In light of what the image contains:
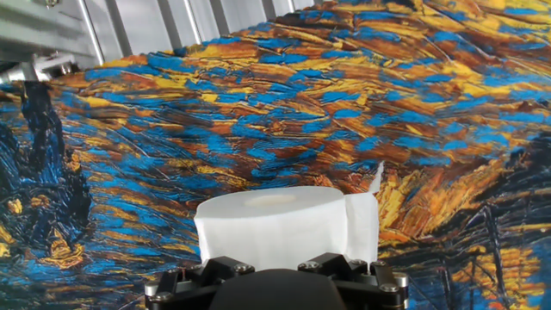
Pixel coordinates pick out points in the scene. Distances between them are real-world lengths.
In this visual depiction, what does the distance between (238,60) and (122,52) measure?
9.4 centimetres

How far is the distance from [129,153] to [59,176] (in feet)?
0.20

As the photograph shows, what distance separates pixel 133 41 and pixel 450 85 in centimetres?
26.2

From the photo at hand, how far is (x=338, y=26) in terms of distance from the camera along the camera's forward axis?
314 mm

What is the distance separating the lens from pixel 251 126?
0.33 metres

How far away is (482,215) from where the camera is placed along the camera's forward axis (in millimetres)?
346

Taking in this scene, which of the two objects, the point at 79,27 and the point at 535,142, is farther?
the point at 535,142

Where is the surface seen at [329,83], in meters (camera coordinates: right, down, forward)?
(0.042, -0.063, 0.322)

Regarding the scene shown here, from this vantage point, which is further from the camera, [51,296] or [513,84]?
[51,296]

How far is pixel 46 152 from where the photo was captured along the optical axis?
32.5cm

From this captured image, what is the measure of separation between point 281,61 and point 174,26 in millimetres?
90

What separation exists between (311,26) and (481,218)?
0.22 metres

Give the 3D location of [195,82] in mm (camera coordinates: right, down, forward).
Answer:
(-68, -63, 318)

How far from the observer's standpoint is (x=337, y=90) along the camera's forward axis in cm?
32.4

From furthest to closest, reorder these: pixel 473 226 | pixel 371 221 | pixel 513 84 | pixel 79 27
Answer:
pixel 473 226, pixel 513 84, pixel 79 27, pixel 371 221

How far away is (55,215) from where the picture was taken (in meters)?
0.33

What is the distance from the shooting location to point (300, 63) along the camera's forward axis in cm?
31.8

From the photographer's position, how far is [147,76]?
31.5cm

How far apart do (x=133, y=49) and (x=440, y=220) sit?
11.67 inches

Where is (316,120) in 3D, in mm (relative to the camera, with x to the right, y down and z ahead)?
(32, -33, 326)

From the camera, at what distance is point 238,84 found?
320 mm

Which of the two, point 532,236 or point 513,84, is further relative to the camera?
point 532,236

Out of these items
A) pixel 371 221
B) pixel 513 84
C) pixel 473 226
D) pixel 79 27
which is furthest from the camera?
pixel 473 226
